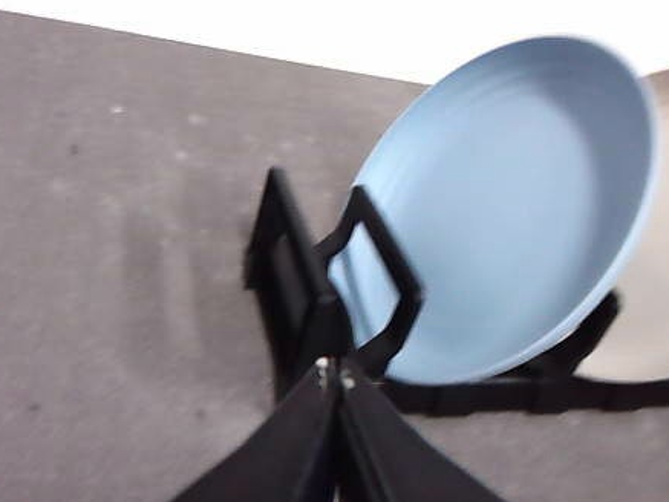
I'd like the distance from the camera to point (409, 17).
80.5cm
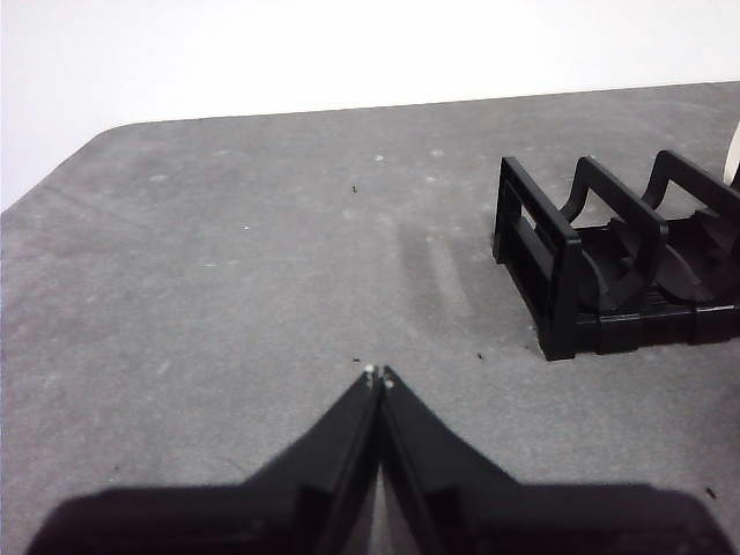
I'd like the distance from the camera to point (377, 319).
34.2cm
